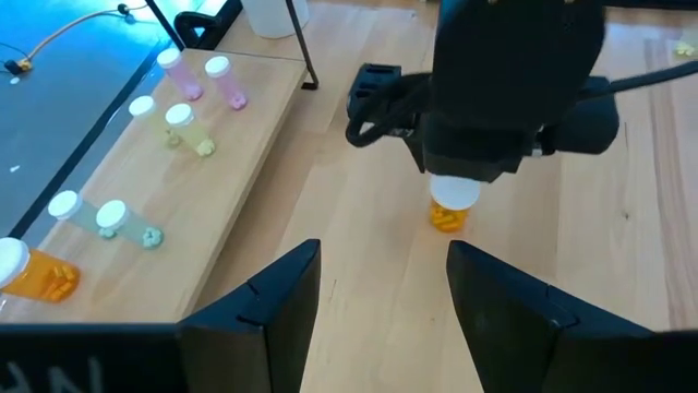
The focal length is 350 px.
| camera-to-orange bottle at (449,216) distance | 34.9 centimeters |
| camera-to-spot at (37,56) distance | 234.8 centimeters |
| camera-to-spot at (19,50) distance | 240.6 centimeters |
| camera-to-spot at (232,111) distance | 43.3 centimeters |
